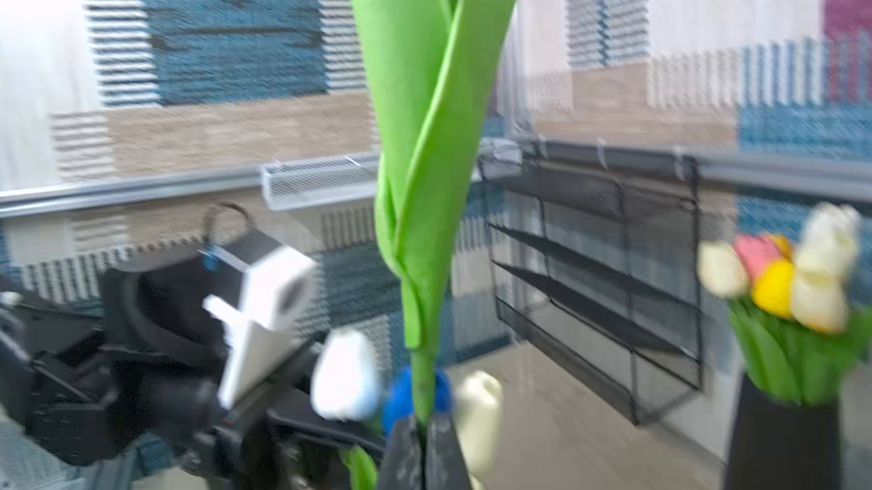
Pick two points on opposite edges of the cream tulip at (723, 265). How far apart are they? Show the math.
Actual size ≈ 4.6 cm
Opposite edges: (723, 243), (723, 298)
Size in pixels = 298 − 243 = 55 px
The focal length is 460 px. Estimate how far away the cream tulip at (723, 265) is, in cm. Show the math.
Distance = focal length × actual size / size in pixels = 460 × 4.6 / 55 = 38.5 cm
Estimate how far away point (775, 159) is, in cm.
47.9
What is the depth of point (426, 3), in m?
0.085
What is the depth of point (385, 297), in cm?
87.4
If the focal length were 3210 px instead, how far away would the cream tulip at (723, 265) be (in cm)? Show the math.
Distance = focal length × actual size / size in pixels = 3210 × 4.6 / 55 = 268.5 cm
